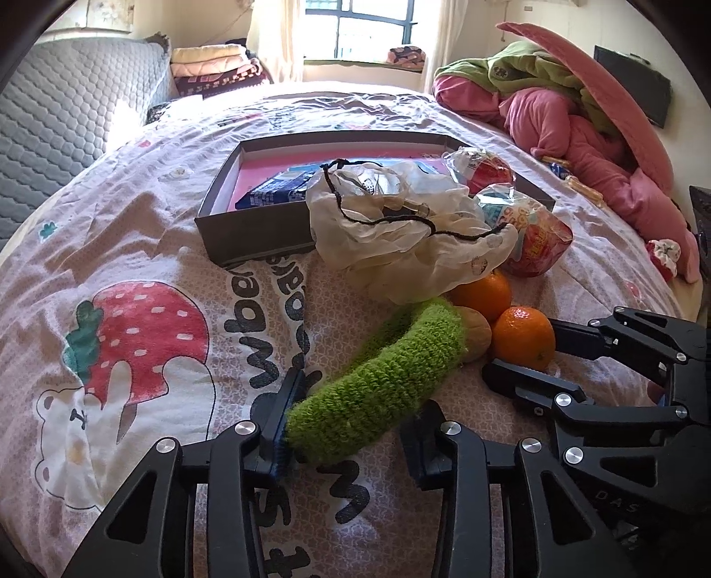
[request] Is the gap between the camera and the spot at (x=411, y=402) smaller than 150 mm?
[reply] yes
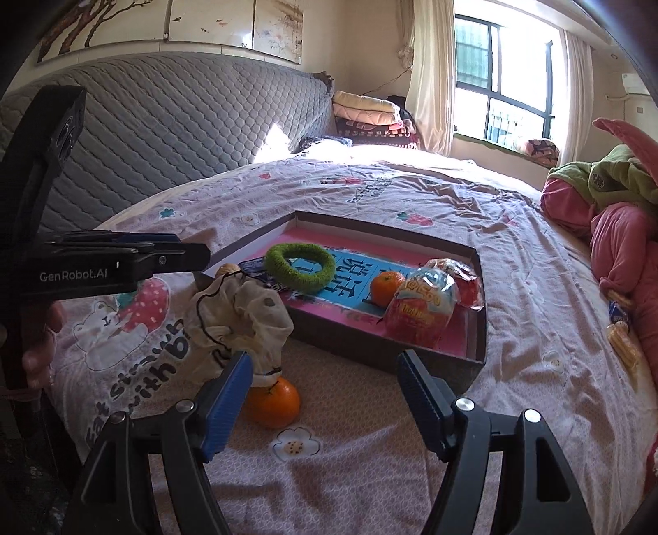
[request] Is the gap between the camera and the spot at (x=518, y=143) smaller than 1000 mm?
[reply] no
